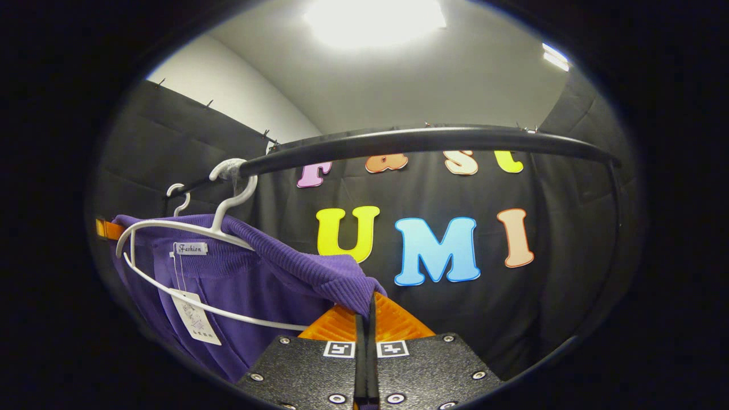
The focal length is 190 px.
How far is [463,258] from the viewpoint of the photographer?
62.9cm

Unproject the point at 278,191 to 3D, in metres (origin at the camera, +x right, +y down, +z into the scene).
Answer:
(-0.555, -0.129, 1.065)

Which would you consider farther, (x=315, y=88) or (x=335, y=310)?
(x=315, y=88)

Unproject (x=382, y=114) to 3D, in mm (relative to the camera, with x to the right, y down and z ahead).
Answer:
(239, -1554, 2288)

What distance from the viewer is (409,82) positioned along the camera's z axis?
168.5cm

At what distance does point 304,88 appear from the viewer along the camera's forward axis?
5.719 ft

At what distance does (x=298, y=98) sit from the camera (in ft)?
6.255

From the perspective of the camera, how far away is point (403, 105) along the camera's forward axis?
2098 mm

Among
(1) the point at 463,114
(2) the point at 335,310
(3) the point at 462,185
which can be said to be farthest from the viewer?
(1) the point at 463,114

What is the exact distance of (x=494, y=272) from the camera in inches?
22.45

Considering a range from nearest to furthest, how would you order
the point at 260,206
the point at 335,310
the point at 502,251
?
the point at 335,310 → the point at 502,251 → the point at 260,206

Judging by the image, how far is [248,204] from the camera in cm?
102.3

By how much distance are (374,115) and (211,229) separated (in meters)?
2.705

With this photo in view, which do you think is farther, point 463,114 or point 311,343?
point 463,114

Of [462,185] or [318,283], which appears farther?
[462,185]

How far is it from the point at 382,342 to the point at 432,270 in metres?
0.662

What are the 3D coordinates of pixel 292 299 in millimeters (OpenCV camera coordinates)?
(-75, 105, 156)

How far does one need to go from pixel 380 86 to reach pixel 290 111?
4.026ft

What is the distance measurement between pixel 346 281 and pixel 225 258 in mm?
141

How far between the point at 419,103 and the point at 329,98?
122.3 centimetres

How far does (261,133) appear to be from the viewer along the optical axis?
123.6cm

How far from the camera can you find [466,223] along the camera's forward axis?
2.235ft

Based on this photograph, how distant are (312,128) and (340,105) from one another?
1.976ft
